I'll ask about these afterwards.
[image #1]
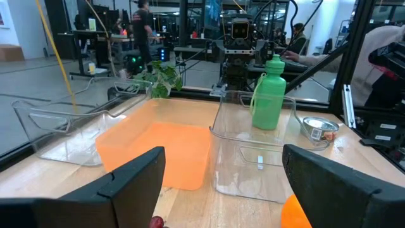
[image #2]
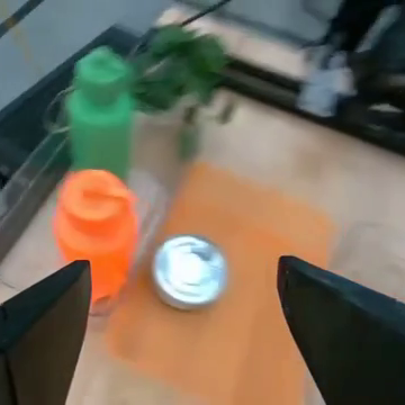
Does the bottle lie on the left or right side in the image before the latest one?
right

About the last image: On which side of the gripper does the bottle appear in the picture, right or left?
left

